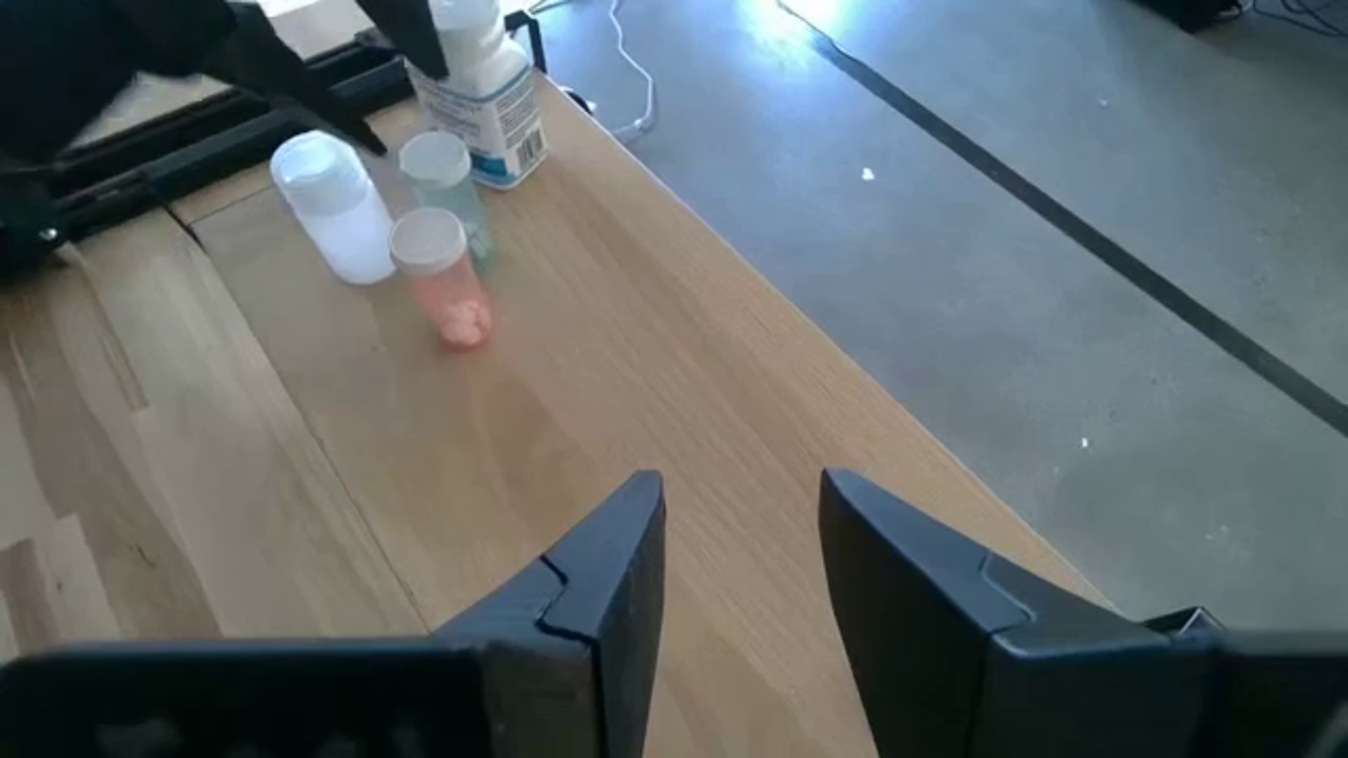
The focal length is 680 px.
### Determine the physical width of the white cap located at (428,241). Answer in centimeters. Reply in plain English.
Something like 2.7 centimeters.

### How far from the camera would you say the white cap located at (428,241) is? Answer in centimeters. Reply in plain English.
Roughly 24.6 centimeters.

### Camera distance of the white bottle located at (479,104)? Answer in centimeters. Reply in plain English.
Maybe 29.6 centimeters.

